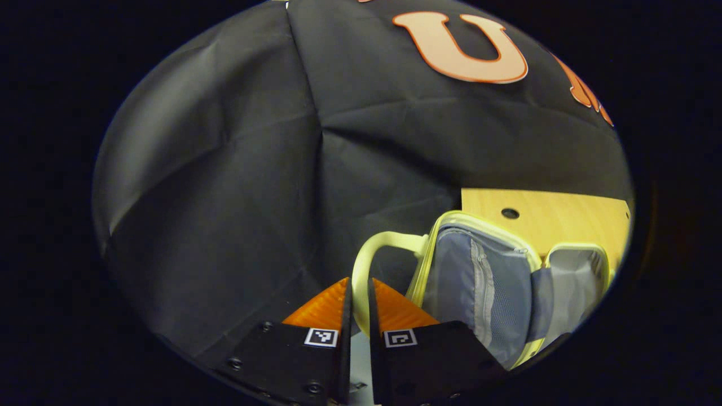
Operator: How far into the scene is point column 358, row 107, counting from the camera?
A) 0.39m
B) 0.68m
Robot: A) 0.39m
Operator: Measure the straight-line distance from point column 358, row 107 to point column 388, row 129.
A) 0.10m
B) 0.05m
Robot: A) 0.10m
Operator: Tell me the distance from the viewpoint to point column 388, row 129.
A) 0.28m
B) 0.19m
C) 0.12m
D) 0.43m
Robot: D) 0.43m
